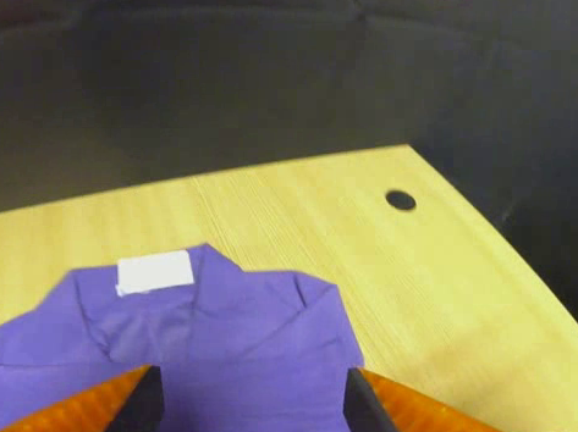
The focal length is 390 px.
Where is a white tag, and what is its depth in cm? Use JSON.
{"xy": [146, 272], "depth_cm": 47.9}
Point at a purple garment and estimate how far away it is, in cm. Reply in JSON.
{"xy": [243, 345], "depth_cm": 41.6}
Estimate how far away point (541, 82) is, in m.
0.639
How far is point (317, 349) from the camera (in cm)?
41.6
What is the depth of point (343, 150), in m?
0.690
